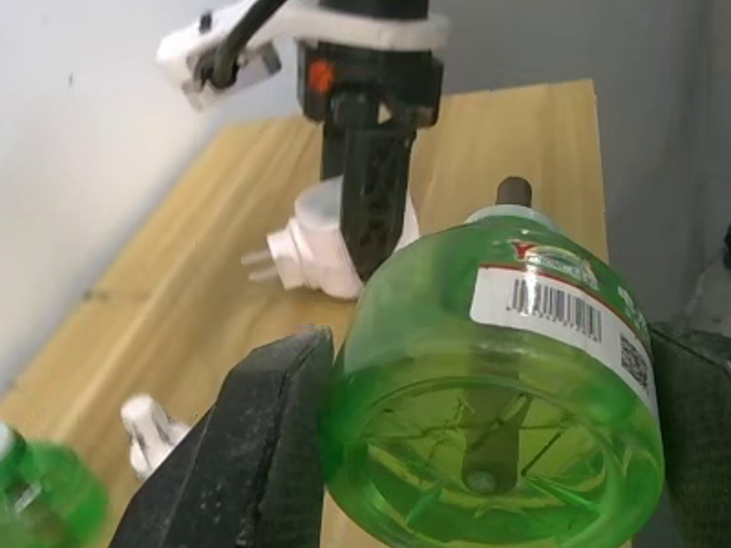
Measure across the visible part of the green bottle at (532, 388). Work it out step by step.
Real size ≈ 3.9 cm
Opposite edges: (326, 407), (652, 378)
Size in pixels = sqrt((652 - 326)^2 + (407 - 378)^2) = 327 px
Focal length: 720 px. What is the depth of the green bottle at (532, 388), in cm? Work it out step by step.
Depth = focal length * real size / size in pixels = 720 * 3.9 / 327 = 8.6 cm
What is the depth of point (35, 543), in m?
0.25
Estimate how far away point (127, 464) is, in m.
0.29
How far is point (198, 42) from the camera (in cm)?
26.2
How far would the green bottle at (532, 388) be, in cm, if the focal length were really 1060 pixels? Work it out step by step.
Depth = focal length * real size / size in pixels = 1060 * 3.9 / 327 = 12.6 cm
